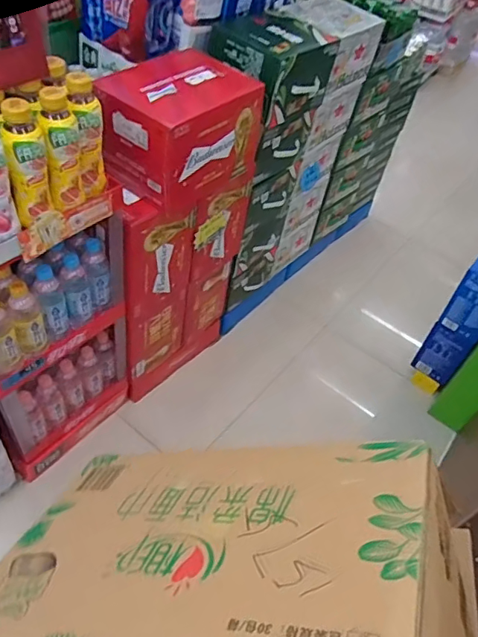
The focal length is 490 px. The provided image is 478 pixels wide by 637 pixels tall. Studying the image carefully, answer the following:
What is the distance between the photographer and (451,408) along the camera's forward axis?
1614mm

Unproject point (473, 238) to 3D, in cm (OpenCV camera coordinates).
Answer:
(114.4, -39.1, 241.2)

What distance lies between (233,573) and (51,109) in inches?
27.80

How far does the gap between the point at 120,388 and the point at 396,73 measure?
1366mm

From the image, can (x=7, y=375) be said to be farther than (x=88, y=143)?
Yes

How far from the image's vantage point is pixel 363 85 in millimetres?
1527

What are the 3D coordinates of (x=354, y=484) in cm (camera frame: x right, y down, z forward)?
(12.7, 18.4, 54.7)

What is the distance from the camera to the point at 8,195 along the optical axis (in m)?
0.776

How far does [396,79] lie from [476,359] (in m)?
0.979

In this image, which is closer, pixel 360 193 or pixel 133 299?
pixel 133 299

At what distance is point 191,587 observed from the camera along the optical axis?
1.621ft

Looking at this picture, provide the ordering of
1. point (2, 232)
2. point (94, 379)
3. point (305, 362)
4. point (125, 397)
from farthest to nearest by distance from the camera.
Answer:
point (305, 362) → point (125, 397) → point (94, 379) → point (2, 232)

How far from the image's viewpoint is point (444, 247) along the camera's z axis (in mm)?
2419

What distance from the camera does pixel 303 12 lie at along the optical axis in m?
1.304

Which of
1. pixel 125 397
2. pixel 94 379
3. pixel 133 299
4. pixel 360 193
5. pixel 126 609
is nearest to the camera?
pixel 126 609

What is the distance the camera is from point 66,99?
2.603 ft

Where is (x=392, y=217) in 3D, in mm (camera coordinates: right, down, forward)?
(738, -487, 2384)

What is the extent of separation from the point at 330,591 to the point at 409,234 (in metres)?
2.212

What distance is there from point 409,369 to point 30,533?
4.482 feet

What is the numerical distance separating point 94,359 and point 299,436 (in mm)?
593

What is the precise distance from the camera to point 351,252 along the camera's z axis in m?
2.368

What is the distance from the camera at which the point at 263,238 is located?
1557mm
